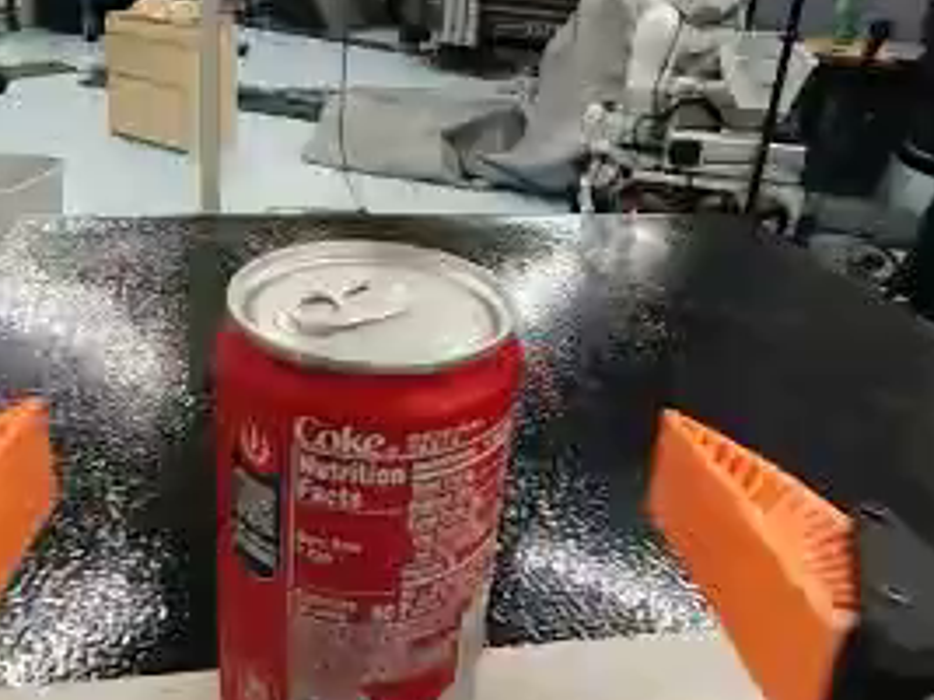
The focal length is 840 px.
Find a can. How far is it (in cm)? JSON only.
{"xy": [365, 358], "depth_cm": 13.8}
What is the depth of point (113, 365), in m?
0.349
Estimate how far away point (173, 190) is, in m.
3.279
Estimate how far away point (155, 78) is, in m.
3.726
